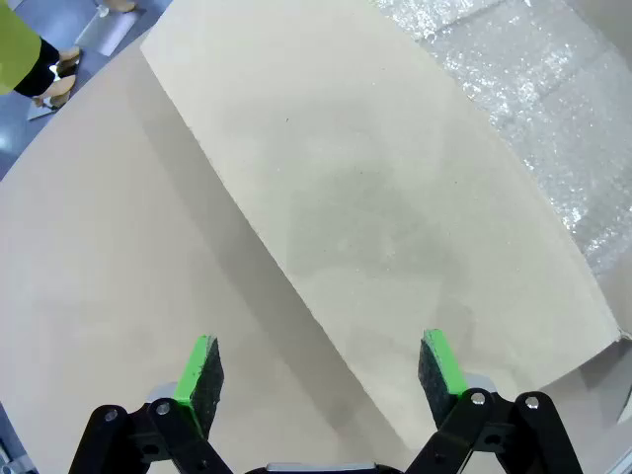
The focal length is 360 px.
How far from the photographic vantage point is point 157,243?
0.257 m

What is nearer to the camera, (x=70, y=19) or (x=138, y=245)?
(x=138, y=245)

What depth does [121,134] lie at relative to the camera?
272mm

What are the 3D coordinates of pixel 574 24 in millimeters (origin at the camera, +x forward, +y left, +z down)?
(232, -250, -210)

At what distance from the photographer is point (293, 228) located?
0.616 ft

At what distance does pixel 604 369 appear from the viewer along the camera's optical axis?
0.206 meters

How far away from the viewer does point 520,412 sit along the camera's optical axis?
8.5 centimetres

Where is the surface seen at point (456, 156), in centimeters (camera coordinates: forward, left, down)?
(14.6, -6.2, -3.7)

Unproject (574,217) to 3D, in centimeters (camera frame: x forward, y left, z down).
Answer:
(21.4, -18.9, -1.8)

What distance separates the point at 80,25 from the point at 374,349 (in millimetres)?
2089

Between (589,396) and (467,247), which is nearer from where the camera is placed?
(467,247)

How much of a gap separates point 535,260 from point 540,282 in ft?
0.035

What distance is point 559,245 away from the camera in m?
0.130

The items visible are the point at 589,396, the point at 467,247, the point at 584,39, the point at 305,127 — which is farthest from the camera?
the point at 584,39

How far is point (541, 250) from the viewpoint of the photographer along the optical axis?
0.134 meters

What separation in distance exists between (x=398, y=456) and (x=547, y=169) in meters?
0.236

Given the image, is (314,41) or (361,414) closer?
(314,41)

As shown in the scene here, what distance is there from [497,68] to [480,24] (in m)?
0.047

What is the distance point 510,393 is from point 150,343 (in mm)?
246

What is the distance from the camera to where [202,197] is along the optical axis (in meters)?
0.256

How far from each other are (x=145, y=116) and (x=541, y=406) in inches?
12.74

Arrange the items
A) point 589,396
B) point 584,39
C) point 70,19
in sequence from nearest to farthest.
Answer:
point 589,396
point 584,39
point 70,19

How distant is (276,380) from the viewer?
0.778ft
